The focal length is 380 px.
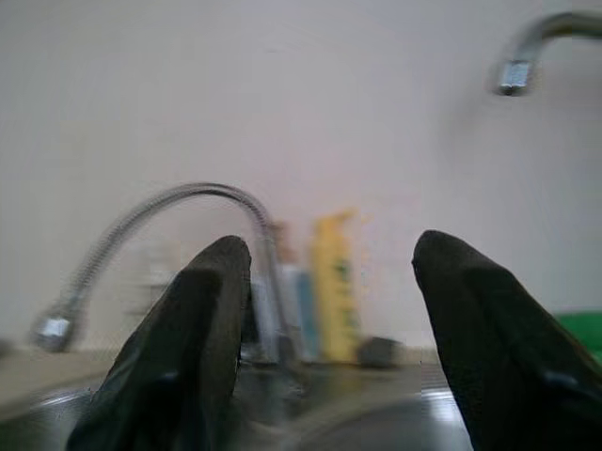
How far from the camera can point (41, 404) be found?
1.537 ft

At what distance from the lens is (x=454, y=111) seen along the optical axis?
1.637 feet

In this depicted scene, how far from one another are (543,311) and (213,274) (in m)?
0.06

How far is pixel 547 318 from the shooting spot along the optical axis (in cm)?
6.3

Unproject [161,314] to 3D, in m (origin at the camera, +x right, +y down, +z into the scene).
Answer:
(-0.023, 0.016, 0.065)

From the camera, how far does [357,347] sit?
50.2 cm

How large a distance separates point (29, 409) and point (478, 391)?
22.15 inches

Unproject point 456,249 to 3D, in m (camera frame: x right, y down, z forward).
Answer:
(0.037, 0.006, 0.090)

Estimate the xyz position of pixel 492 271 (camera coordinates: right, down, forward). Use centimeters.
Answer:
(3.8, 1.0, 7.6)

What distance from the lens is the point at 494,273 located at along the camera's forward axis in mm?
74

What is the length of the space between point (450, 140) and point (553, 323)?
0.48 meters

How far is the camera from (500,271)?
7.5 centimetres

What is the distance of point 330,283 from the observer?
1.714 feet

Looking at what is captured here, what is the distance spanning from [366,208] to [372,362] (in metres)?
0.20

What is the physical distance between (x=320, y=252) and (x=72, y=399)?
0.37 m

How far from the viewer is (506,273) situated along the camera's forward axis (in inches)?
2.92

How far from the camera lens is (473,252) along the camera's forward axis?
87 millimetres
